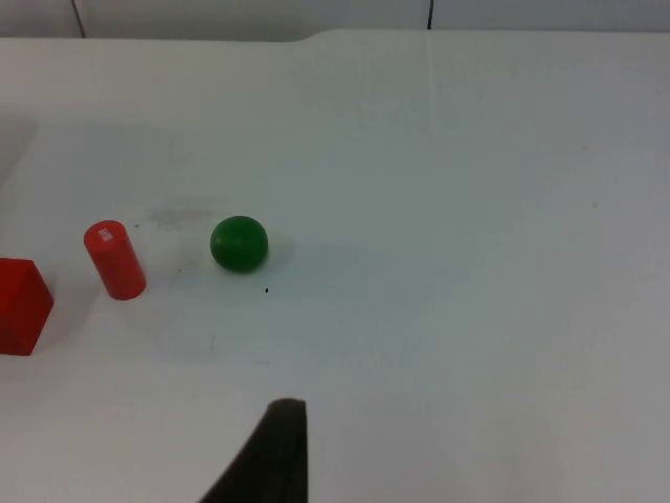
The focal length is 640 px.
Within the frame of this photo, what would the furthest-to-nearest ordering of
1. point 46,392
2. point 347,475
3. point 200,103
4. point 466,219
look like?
point 200,103, point 466,219, point 46,392, point 347,475

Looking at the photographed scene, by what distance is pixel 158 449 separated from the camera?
0.41 meters

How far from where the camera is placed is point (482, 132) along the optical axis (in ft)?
2.02

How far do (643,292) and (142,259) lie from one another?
38.7cm

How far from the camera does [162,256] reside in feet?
1.68

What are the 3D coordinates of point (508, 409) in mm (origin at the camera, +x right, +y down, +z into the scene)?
(115, 92, 424)

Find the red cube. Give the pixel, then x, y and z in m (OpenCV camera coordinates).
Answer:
[20, 305], at (-0.209, 0.024, 0.431)

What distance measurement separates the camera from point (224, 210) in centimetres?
54.6

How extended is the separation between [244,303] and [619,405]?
270 mm

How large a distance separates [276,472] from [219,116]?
1.909ft

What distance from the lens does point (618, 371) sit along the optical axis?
17.45 inches

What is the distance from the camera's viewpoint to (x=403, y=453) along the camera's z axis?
1.323 ft

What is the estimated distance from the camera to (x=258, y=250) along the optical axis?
482mm

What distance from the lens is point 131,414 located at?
0.42 metres

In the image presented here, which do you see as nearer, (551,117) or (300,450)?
(300,450)

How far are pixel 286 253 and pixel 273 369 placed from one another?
109mm

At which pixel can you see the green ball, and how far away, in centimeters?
[238, 242], 47.5 centimeters

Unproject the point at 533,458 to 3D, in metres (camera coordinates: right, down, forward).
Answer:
(0.125, 0.118, 0.402)

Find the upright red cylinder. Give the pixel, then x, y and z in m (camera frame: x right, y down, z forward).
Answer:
[114,260], at (-0.152, -0.007, 0.446)

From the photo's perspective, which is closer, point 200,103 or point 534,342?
point 534,342
